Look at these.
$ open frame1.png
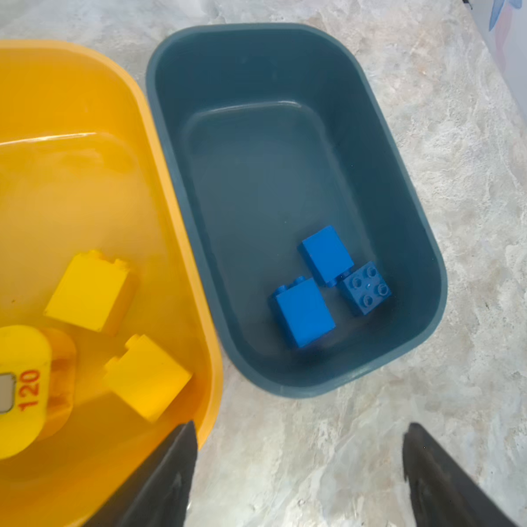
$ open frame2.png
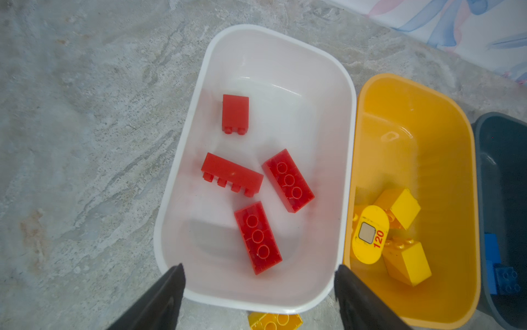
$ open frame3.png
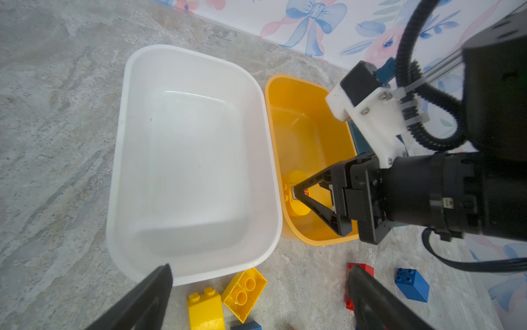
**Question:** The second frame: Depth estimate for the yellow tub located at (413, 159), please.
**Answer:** 28.0 cm

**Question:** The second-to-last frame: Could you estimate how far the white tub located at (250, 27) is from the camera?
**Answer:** 19.0 cm

